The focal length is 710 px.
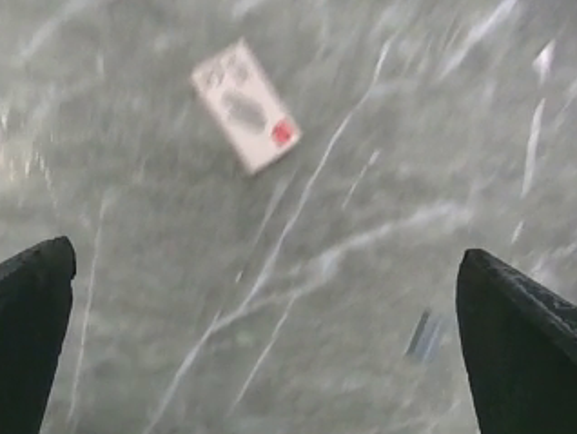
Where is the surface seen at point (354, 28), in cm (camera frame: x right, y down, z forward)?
(3.5, -9.9, 36.8)

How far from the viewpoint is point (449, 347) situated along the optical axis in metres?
0.382

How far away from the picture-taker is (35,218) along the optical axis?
30.1 cm

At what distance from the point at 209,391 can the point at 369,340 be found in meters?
0.086

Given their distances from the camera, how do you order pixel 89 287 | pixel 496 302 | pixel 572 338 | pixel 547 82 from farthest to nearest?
pixel 547 82 → pixel 89 287 → pixel 496 302 → pixel 572 338

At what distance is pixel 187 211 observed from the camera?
1.075 feet

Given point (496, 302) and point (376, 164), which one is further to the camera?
point (376, 164)

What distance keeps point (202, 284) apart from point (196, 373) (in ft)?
0.131

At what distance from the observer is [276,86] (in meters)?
0.349

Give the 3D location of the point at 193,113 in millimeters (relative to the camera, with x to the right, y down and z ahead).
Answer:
(-44, -48, 331)

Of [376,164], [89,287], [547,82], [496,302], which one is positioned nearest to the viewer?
[496,302]

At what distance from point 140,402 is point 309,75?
0.573ft

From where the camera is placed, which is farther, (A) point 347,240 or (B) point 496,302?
(A) point 347,240

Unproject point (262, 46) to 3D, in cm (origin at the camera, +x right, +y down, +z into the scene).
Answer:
(-1.3, -8.4, 34.7)

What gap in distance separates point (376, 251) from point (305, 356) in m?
0.065

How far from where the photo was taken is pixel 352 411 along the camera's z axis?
357 millimetres

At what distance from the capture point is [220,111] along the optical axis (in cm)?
32.0

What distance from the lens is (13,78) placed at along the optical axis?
299mm

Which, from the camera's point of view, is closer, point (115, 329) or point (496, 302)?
point (496, 302)

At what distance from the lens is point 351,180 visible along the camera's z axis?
0.363 meters

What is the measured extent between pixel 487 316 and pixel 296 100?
241 millimetres

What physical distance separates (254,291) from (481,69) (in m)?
0.184

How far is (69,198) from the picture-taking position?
0.307m
